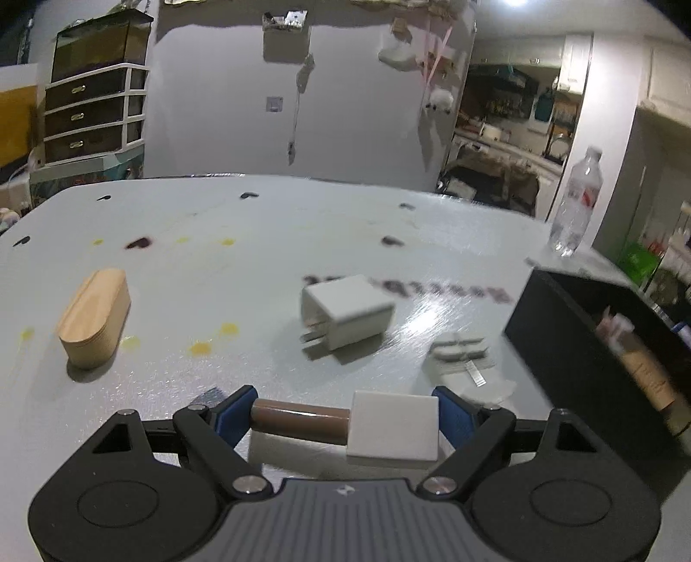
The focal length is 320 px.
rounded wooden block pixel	(95, 318)
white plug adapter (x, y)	(348, 311)
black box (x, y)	(575, 346)
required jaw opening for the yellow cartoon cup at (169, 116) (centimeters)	not found
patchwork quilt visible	nope
